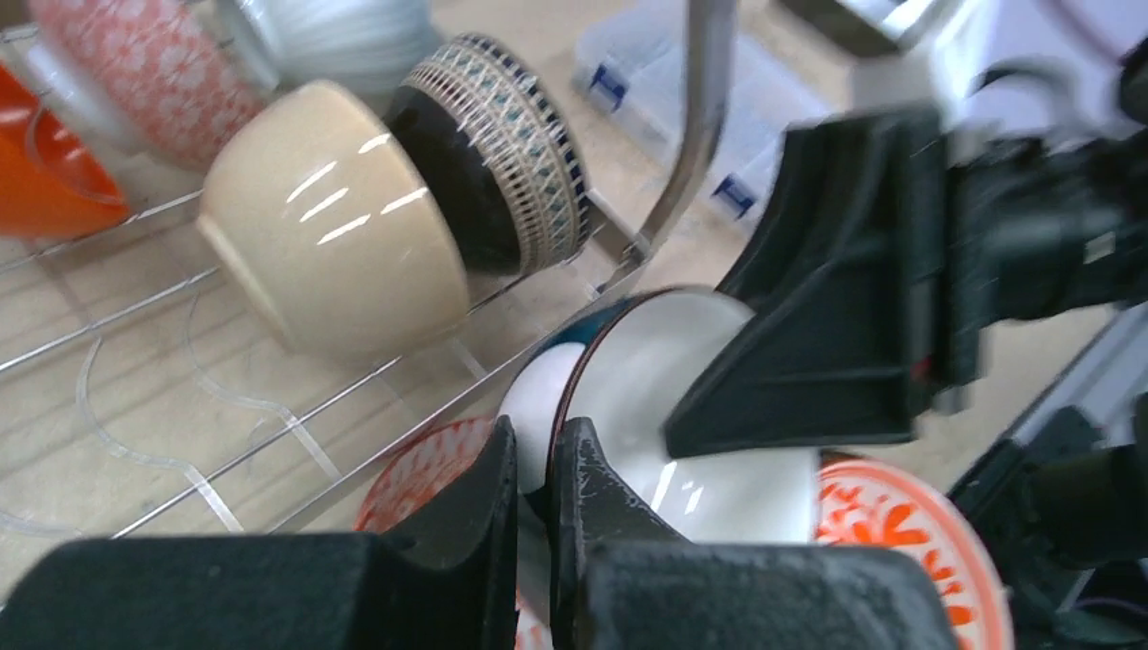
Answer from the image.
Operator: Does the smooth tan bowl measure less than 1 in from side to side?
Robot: No.
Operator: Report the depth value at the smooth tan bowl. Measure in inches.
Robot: About 7.4 in.
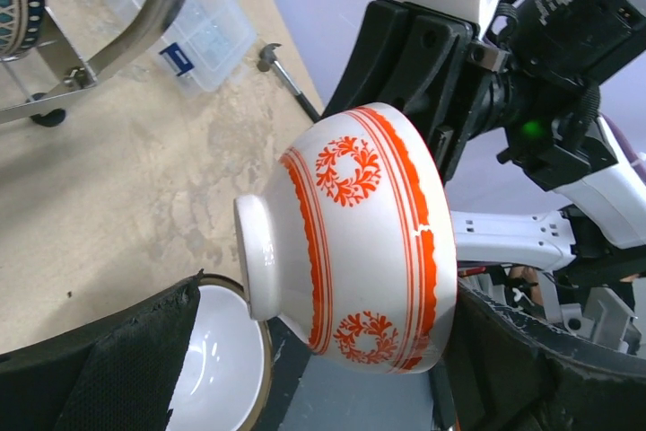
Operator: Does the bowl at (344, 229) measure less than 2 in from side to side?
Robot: No.
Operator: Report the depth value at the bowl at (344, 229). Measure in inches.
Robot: About 4.5 in.
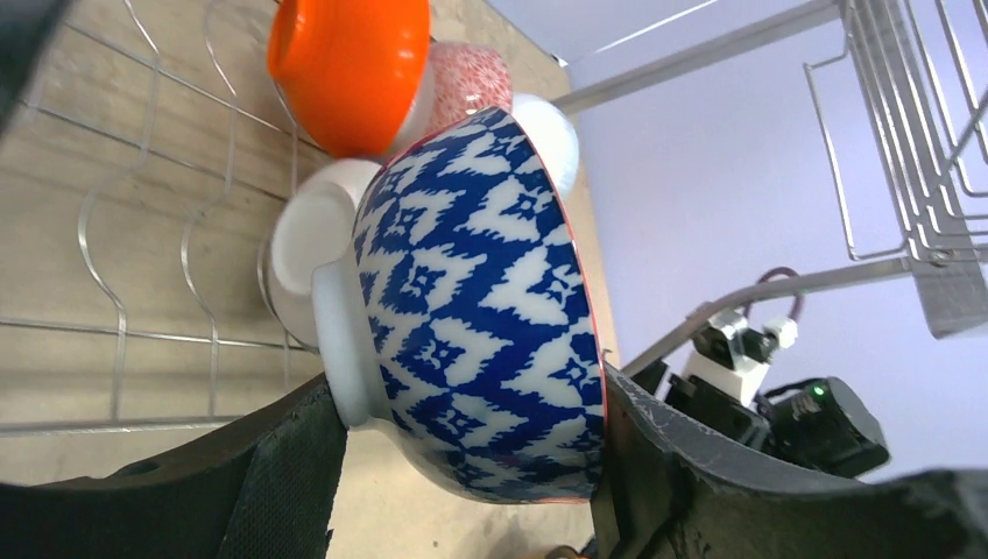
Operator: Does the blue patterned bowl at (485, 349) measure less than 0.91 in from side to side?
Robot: No.
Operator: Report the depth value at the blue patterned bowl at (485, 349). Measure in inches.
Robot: About 3.9 in.
